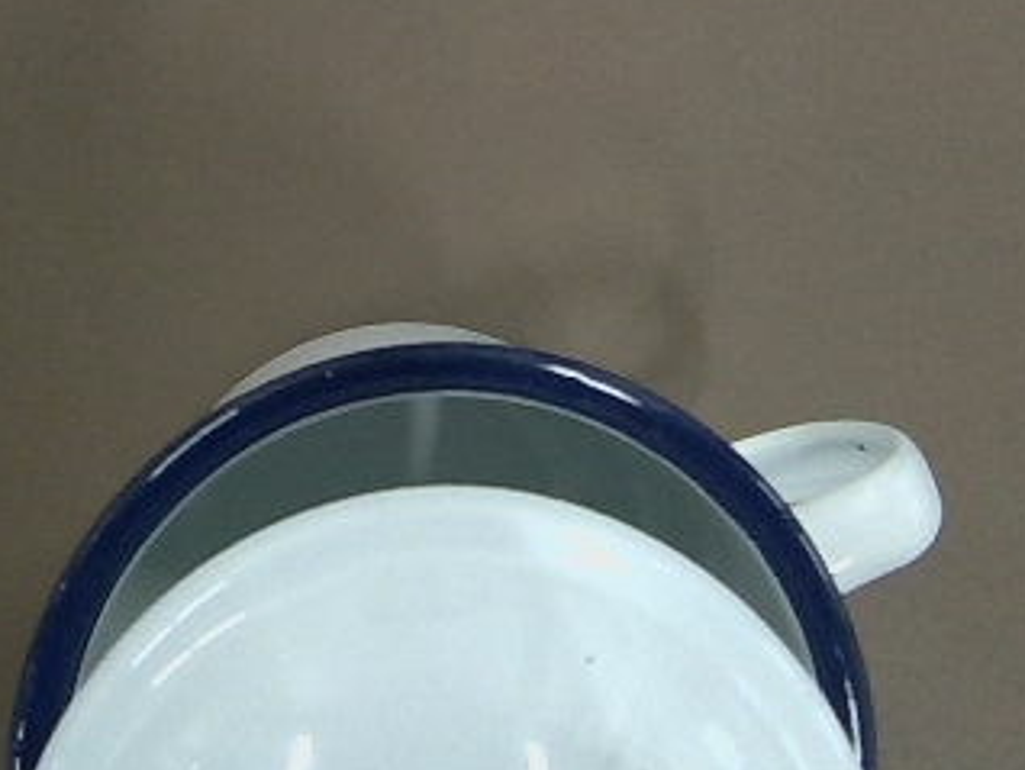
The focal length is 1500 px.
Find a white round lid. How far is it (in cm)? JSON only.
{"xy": [439, 713], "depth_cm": 16.2}
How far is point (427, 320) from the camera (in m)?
0.293
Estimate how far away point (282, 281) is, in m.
0.292
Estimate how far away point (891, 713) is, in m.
0.294
